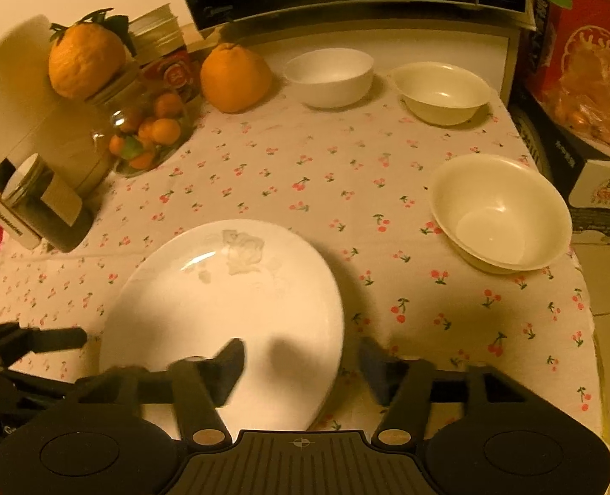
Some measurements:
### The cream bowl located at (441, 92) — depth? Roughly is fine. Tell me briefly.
Looks like 13 inches.

